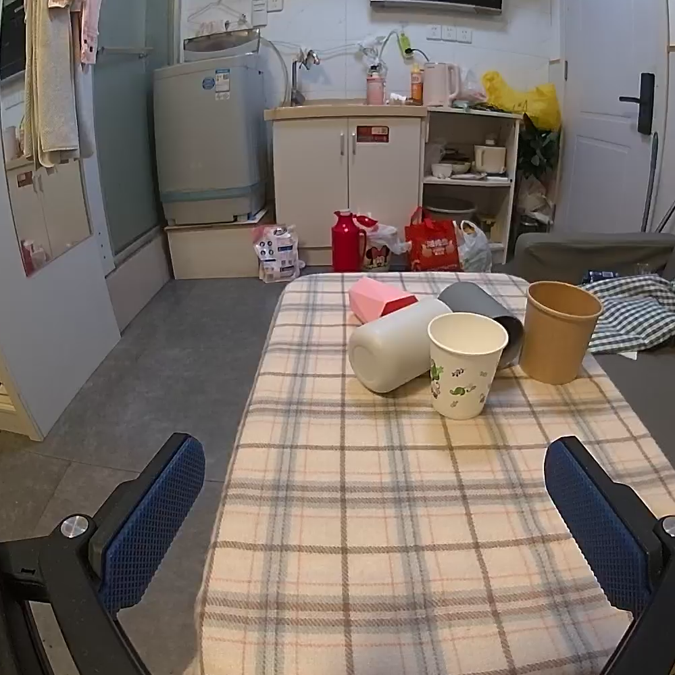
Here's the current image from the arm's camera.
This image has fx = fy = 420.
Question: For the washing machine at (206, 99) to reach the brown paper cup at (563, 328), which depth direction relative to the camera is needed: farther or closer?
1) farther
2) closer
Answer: 2

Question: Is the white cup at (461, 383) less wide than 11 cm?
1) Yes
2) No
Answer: 1

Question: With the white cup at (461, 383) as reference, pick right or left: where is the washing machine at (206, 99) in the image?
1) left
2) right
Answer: 1

